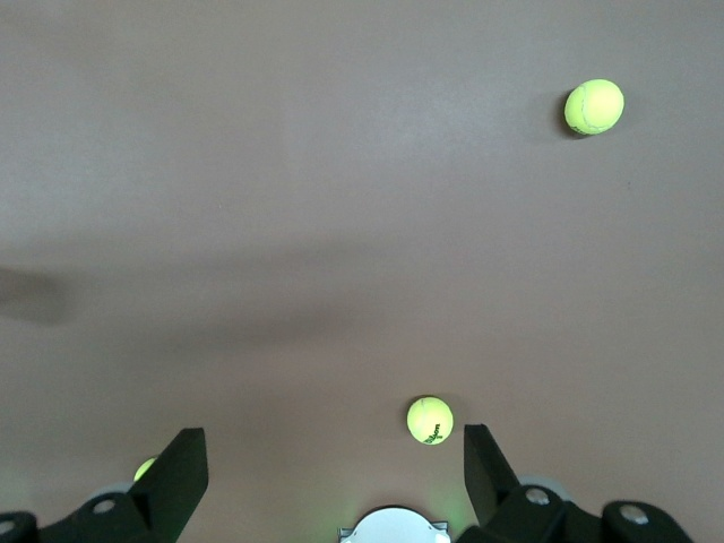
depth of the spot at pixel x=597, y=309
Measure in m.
0.645
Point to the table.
x=335, y=464
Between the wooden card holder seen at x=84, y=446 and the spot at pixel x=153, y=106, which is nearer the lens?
not visible
